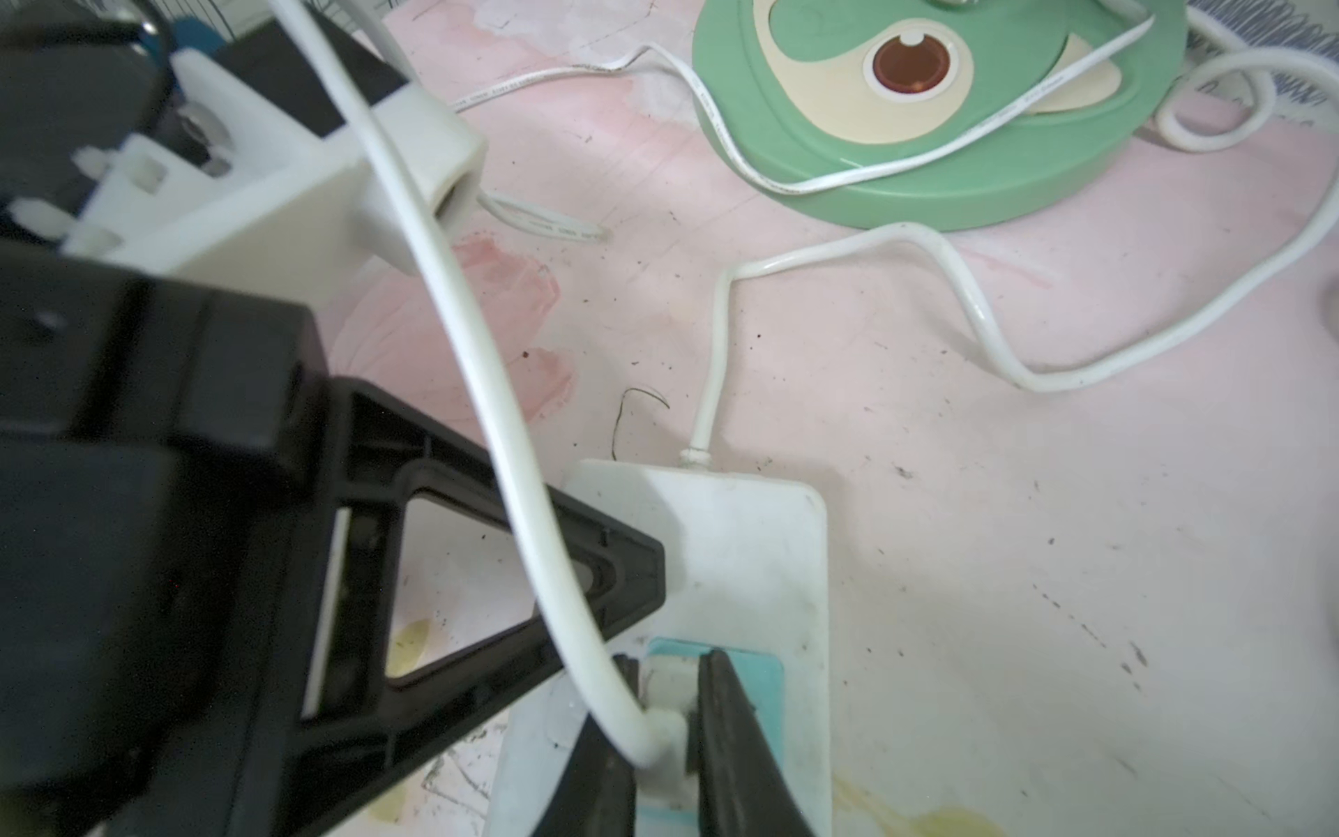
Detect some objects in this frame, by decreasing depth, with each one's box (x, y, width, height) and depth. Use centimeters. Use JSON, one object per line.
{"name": "green round box", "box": [693, 0, 493, 231], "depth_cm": 18.6}
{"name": "white power strip", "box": [485, 460, 347, 377], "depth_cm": 13.4}

